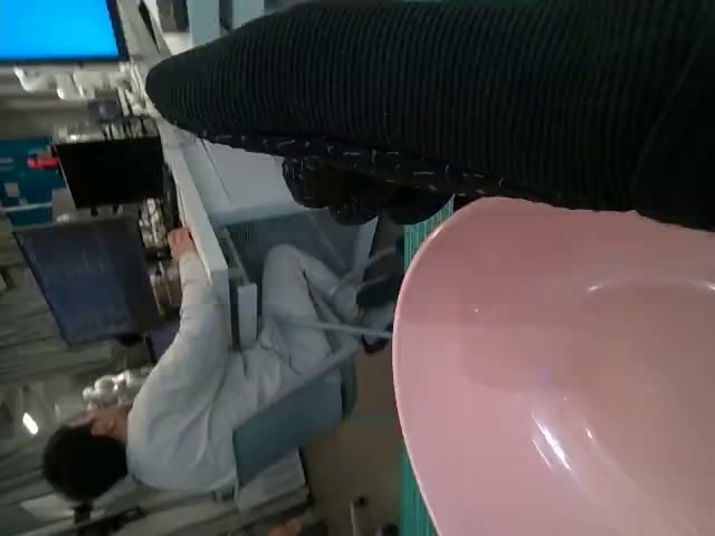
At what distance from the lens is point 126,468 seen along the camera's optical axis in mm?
1075

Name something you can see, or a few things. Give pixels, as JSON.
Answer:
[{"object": "blue screen", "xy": [58, 27]}, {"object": "seated person", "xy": [212, 380]}]

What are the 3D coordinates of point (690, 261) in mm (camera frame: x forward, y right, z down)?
(125, 93, -1)

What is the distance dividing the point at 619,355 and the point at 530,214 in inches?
2.46

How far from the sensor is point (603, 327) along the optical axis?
6.17 inches

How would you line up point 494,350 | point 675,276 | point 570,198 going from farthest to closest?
point 494,350 → point 675,276 → point 570,198

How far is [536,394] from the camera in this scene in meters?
0.18

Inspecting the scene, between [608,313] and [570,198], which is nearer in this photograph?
[570,198]

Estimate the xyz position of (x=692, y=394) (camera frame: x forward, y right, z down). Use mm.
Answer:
(138, 103, 40)

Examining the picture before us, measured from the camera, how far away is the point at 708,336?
0.423 feet

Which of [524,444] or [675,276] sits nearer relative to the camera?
[675,276]

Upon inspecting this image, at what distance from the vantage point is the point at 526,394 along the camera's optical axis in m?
0.18

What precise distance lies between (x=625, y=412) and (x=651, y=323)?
0.04 metres

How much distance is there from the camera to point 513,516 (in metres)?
0.17

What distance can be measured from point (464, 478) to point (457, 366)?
0.145ft

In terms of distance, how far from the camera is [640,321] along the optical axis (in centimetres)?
14.5

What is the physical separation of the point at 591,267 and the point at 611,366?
0.04 meters

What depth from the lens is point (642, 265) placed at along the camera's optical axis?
0.444 feet
